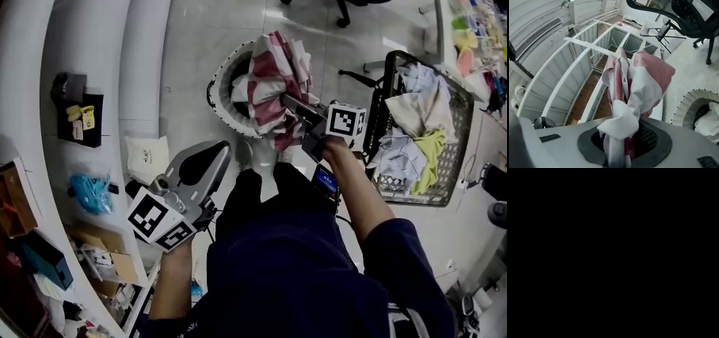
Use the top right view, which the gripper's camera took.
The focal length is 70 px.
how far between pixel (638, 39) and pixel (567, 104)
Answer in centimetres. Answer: 198 centimeters
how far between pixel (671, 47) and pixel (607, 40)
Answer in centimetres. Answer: 149 centimeters
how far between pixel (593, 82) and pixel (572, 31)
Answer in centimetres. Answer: 157 centimeters
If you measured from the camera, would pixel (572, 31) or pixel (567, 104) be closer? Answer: pixel (567, 104)
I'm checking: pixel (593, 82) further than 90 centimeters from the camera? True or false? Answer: true
